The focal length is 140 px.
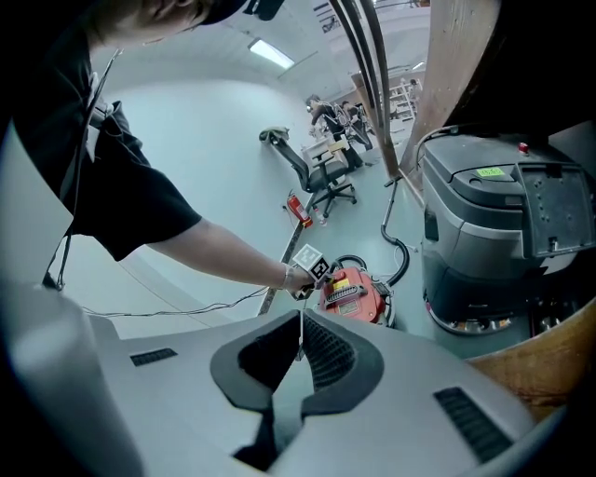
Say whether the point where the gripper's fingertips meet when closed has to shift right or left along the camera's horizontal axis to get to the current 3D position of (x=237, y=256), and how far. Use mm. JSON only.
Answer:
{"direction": "left", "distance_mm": 125}

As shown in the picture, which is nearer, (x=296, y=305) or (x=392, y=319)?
(x=392, y=319)

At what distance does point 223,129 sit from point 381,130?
65.74 inches

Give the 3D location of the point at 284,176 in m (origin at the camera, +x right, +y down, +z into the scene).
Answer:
(-0.202, -0.771, 1.649)

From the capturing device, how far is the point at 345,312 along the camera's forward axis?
0.420 meters

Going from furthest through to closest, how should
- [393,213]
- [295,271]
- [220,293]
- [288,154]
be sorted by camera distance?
[288,154], [393,213], [220,293], [295,271]

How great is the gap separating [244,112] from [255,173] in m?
0.827

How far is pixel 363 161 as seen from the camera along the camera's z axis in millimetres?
2464

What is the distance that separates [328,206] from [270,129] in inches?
43.87

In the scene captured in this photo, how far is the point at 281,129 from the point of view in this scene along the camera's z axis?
50.84 inches

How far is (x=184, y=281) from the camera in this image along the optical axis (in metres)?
0.684

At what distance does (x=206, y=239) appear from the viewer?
242 millimetres

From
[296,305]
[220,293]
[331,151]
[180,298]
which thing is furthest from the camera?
[331,151]

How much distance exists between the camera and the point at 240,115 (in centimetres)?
117.6

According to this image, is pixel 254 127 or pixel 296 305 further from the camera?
pixel 254 127

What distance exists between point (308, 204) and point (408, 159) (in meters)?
1.328

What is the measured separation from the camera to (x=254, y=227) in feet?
3.945

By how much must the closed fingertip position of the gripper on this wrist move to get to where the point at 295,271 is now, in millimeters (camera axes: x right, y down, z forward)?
(-7, 34, 264)

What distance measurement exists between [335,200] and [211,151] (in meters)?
1.593

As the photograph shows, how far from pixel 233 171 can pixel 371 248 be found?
1.315 metres

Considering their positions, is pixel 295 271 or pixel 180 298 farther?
pixel 180 298

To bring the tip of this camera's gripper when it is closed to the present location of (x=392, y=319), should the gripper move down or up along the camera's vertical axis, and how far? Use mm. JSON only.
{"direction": "down", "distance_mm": 234}

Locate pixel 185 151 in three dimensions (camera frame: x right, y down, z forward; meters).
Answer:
(-0.830, -0.634, 0.752)

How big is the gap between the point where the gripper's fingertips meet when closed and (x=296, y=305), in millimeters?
1007

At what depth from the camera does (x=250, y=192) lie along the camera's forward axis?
1.206 meters

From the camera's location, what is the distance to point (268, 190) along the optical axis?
1404 millimetres

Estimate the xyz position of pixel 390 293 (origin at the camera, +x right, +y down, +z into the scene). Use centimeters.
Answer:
(32.8, 20.1, 44.7)
